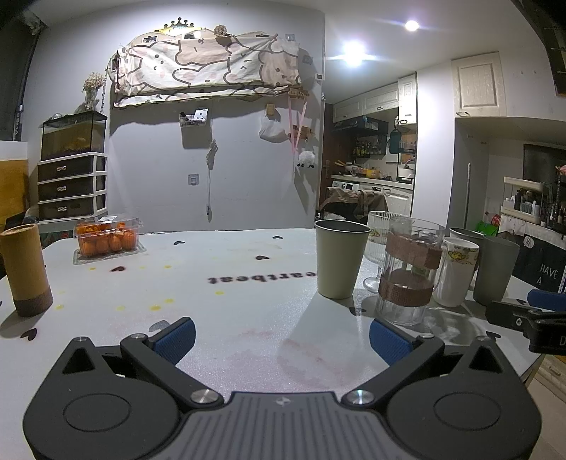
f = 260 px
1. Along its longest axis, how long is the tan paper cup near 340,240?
around 12.1 centimetres
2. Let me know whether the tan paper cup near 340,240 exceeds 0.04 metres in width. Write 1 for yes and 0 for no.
1
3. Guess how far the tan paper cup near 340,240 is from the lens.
around 34.1 centimetres
